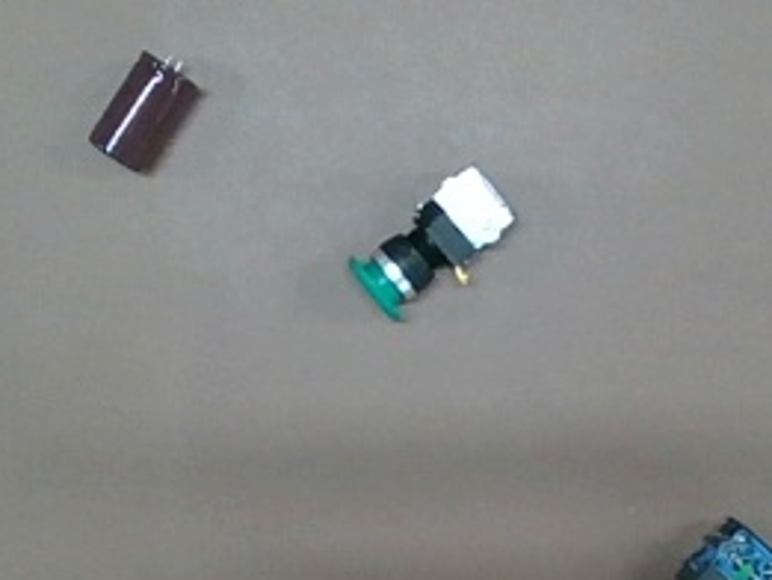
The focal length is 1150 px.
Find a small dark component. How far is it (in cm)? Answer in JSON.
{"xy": [152, 105], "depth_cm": 53.8}
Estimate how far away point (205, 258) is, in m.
0.57
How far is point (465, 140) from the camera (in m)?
0.56
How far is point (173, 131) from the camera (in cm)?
55.6
